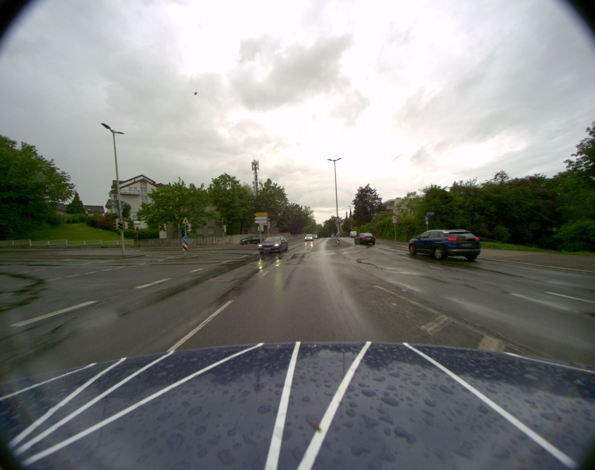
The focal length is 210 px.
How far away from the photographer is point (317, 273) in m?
8.89

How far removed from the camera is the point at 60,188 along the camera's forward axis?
3221cm

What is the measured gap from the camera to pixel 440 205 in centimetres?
2176

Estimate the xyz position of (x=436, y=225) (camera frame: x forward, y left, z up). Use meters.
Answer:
(22.04, -14.60, 1.25)

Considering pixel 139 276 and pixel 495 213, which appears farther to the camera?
pixel 495 213

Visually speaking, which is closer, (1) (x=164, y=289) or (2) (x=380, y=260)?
(1) (x=164, y=289)

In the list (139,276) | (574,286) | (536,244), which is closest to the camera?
(574,286)

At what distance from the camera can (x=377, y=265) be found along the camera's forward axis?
1033 cm

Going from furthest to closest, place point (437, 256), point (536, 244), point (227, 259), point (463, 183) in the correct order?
point (536, 244) → point (463, 183) → point (227, 259) → point (437, 256)

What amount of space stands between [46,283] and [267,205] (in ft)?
120

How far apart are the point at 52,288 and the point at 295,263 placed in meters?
9.91

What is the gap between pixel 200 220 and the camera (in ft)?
118

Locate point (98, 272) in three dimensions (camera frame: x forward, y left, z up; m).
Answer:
(10.89, 10.44, -1.83)

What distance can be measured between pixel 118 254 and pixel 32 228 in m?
29.0

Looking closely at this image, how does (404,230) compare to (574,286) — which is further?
(404,230)

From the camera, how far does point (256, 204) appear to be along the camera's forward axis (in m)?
43.1

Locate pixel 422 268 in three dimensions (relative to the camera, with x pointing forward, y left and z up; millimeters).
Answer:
(9372, -5574, -1396)

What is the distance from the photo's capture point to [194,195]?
3942cm

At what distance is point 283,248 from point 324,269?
32.5 feet

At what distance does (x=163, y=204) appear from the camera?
34.1m

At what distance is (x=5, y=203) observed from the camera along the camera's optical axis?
2892 centimetres

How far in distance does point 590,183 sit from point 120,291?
111 feet

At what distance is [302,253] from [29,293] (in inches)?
542
